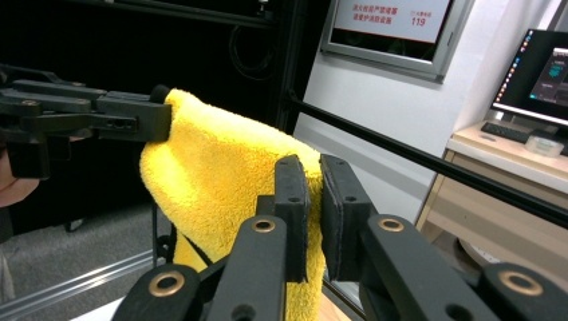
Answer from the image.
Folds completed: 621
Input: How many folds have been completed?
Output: 621 folds have been completed.
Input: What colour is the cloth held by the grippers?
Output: Yellow
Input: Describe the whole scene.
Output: In the foreground, a black gripper pinches a fuzzy yellow cloth, while another black gripper holds it from the left. Behind them are a dark backdrop, black metal bars and a white wall with a framed sign bearing red writing. On the right, a monitor and a keyboard sit on a light wood desk.
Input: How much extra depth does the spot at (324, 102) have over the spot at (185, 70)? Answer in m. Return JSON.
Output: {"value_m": 0.34}
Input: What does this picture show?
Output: Black robotic grippers are holding a fuzzy cloth in a room with a monitor on a desk and a sign on the wall.
